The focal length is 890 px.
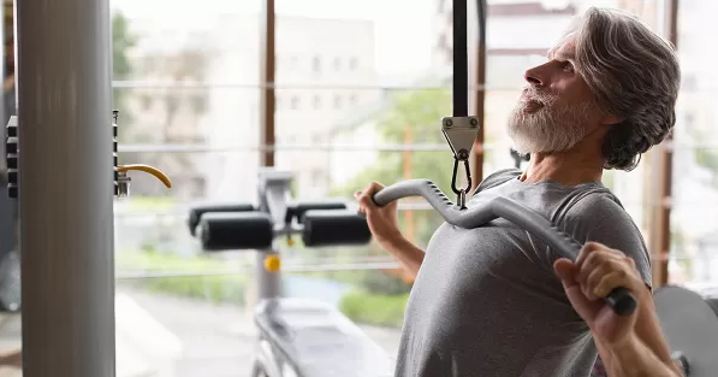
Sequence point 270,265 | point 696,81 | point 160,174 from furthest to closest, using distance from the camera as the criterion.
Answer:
point 696,81, point 270,265, point 160,174

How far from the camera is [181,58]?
480 centimetres

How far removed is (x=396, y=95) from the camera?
5.20 meters

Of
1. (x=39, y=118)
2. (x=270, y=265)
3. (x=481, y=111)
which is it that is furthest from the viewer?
(x=481, y=111)

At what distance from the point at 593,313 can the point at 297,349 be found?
131 cm

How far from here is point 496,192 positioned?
1.46 meters

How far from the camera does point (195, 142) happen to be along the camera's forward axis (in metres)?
4.89

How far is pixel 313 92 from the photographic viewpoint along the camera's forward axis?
501 centimetres

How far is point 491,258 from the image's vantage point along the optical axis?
1.30 metres

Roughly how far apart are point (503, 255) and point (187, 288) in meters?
4.23

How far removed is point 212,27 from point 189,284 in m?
1.58

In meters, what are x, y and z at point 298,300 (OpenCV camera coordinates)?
(-0.18, 0.34, 2.67)

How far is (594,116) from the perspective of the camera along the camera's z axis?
137 cm

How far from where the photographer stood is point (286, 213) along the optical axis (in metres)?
2.67

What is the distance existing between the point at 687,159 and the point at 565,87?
12.1 feet

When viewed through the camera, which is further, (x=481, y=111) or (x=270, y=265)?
(x=481, y=111)

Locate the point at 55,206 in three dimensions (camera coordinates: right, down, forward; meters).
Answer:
(-0.37, 0.02, 1.08)

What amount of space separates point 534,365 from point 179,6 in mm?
3226

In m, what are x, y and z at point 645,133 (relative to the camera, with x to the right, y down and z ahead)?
(0.45, -0.09, 1.39)

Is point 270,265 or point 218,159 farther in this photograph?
point 218,159

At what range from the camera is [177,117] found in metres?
4.77

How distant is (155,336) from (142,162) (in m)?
0.94

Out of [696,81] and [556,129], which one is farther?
[696,81]
